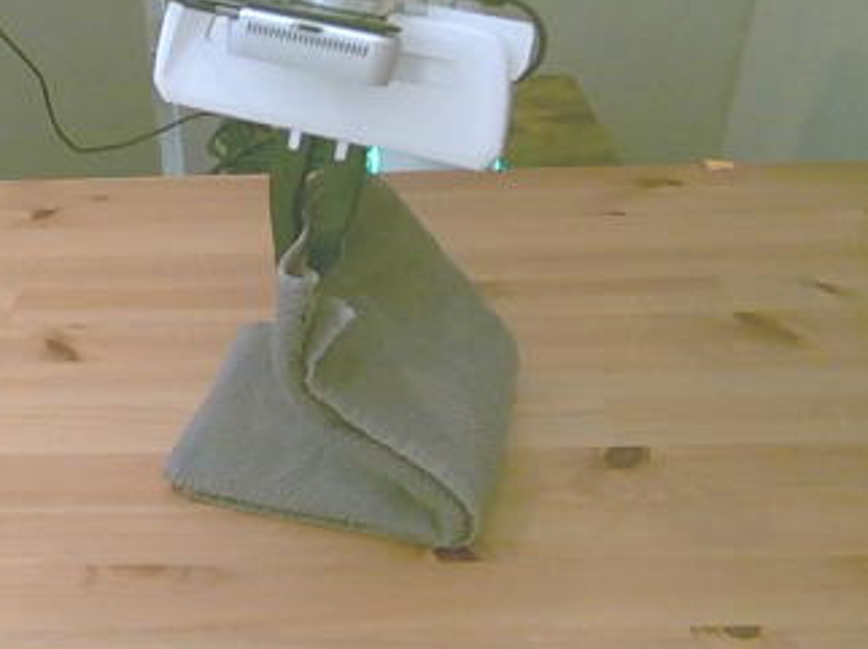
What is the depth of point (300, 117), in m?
0.579
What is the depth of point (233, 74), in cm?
58.3
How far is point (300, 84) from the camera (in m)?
0.573
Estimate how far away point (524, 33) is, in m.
0.547
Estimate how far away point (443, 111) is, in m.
0.554
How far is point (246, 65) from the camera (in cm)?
58.0
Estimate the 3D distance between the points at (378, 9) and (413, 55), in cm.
3.0
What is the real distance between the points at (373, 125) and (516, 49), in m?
0.085
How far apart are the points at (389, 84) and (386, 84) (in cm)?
0.1
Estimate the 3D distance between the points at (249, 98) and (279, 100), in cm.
1.7
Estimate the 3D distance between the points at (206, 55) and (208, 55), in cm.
0.2
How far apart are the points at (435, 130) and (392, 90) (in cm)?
3.2
